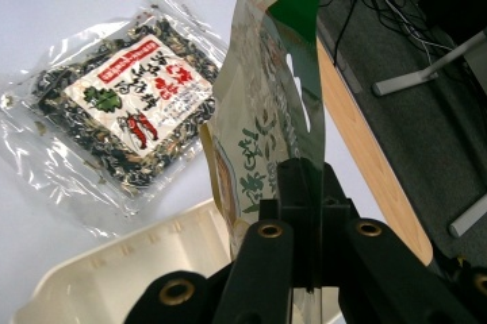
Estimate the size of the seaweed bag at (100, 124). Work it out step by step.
True size: about 26.5 cm
Edges: (36, 187), (202, 26)
Size in the image = sqrt((202 - 36)^2 + (187 - 26)^2) = 231 px
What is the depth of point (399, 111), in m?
1.514
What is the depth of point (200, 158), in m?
0.341
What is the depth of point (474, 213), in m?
1.469
